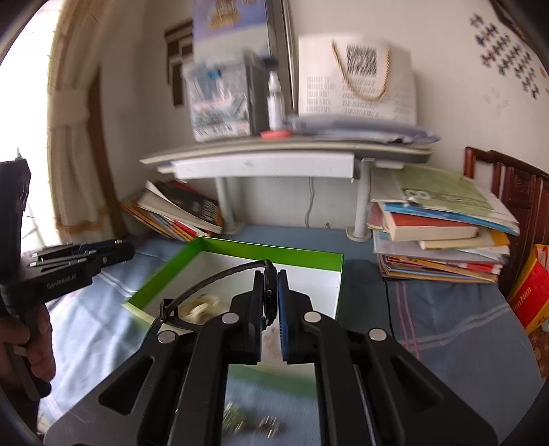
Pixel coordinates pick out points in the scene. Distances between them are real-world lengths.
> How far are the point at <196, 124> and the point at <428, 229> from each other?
About 45.9 centimetres.
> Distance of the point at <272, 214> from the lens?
60.2 centimetres from the camera.
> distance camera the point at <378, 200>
28.6 centimetres, roughly.
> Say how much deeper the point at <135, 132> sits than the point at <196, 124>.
14.9 centimetres, approximately.
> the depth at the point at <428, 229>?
I'd say 25.2 centimetres.
